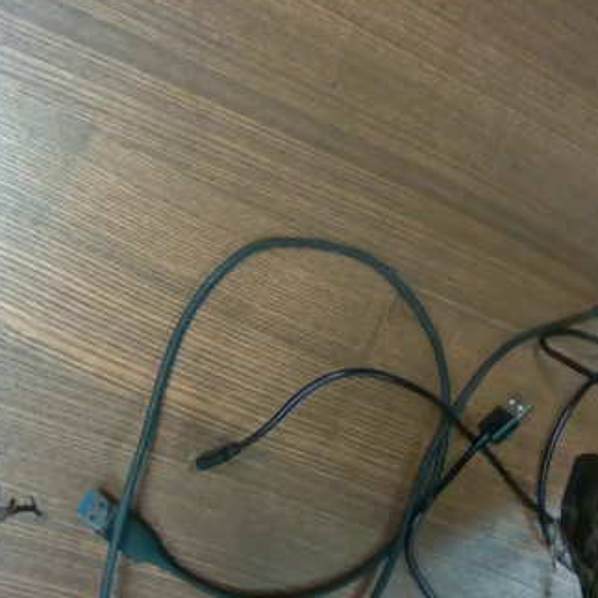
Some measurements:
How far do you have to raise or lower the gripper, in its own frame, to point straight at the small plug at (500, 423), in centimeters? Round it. 14 cm down.
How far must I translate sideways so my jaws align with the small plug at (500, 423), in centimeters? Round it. 11 cm right.
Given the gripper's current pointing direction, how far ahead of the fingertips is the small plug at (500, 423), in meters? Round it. 0.18 m.
